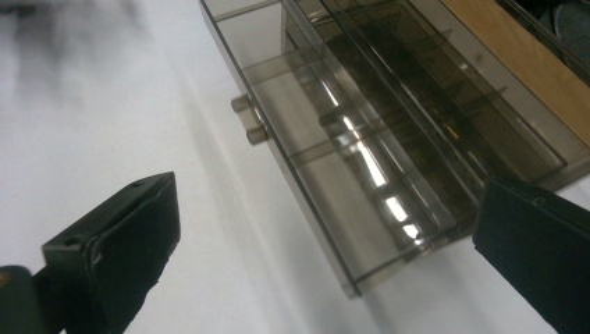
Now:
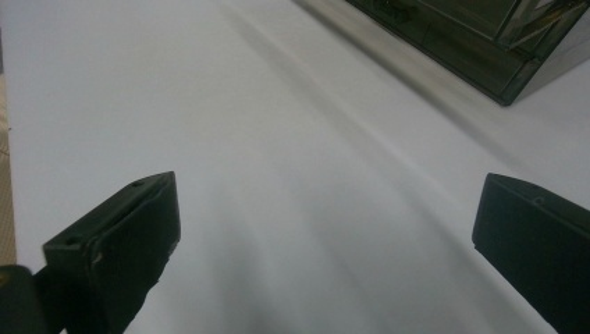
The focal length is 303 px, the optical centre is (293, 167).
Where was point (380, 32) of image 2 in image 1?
[324, 146]
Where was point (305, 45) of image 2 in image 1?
[248, 155]
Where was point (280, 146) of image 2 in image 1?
[194, 279]
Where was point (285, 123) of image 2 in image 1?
[205, 252]
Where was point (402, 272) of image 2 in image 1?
out of view
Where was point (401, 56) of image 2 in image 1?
[333, 181]
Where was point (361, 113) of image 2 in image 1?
[273, 250]
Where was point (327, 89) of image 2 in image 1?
[252, 217]
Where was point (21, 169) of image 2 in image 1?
out of view
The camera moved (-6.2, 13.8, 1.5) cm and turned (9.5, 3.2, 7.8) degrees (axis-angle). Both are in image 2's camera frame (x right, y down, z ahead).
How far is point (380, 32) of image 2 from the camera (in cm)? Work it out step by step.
Same point in image 1: (324, 146)
Lens distortion: small
Corrected for the turn = (324, 146) rotated by (-9.5, -3.2, -7.8) degrees = (307, 193)
Shift in y = 193 - 32 = 161 px
Pixels from centre = 193 - 167 = 26 px
Depth = (focal length × move down - pixels from centre × move ahead) / shift = (303 × 13.8 - 26 × 1.5) / 161 = (4181.4 - 39) / 161 = 4142.4 / 161 = 25.7 cm
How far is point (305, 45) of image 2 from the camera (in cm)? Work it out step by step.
Same point in image 1: (248, 155)
Lens distortion: small
Corrected for the turn = (248, 155) rotated by (-9.5, -3.2, -7.8) degrees = (232, 213)
Shift in y = 213 - 45 = 168 px
Pixels from centre = 213 - 167 = 46 px
Depth = (focal length × move down - pixels from centre × move ahead) / shift = (303 × 13.8 - 46 × 1.5) / 168 = (4181.4 - 69) / 168 = 4112.4 / 168 = 24.5 cm
